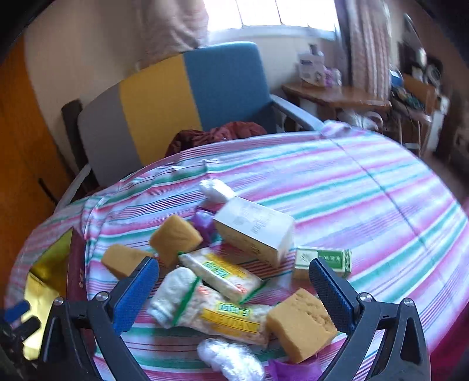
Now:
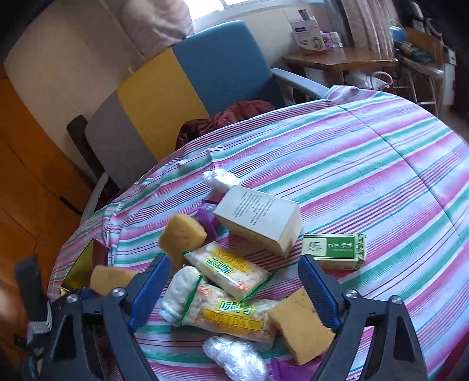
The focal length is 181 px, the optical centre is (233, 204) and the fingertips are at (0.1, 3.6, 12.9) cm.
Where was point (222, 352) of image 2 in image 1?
[219, 354]
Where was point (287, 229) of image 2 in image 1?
[285, 240]
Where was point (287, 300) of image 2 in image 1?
[283, 304]
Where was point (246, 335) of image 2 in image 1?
[242, 337]
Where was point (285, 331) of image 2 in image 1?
[286, 331]
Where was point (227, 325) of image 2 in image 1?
[226, 326]
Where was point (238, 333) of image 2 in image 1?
[235, 335]
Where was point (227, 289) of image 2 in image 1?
[223, 292]
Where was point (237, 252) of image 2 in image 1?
[231, 259]
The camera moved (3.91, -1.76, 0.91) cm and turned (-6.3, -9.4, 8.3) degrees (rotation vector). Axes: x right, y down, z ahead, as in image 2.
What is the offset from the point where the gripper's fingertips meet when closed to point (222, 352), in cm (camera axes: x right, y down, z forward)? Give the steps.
In image 1: (219, 354)
Lens distortion: too large to triangulate
Depth ≈ 13.1 cm
Right of the camera ≈ -1.1 cm
Down from the camera ≈ 14.3 cm
Offset = (right, down, depth) − fingertips = (-1.1, 14.3, 13.1) − (0.1, 3.6, 12.9) = (-1.2, 10.7, 0.2) cm
Between the fingers? no
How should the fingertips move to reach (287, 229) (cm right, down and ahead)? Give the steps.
In image 1: (285, 240)
Lens distortion: small
Corrected for the turn = (285, 240) rotated by (6.3, 9.4, -8.3) degrees = (322, 211)
Parallax in x = 322 − 287 = 35 px
Pixels from centre = 322 − 233 = 89 px
Depth = (focal length × move right − pixels from centre × move ahead) ÷ parallax = (181 × 3.91 − 89 × 0.91) ÷ 35 = (707.71 − 80.99) ÷ 35 = 626.72 ÷ 35 = 17.9 cm
Right of the camera ≈ 5.6 cm
Down from the camera ≈ 2.5 cm
Offset = (right, down, depth) − fingertips = (5.6, 2.5, 17.9) − (0.1, 3.6, 12.9) = (5.5, -1.1, 5.0) cm
Between the fingers? no
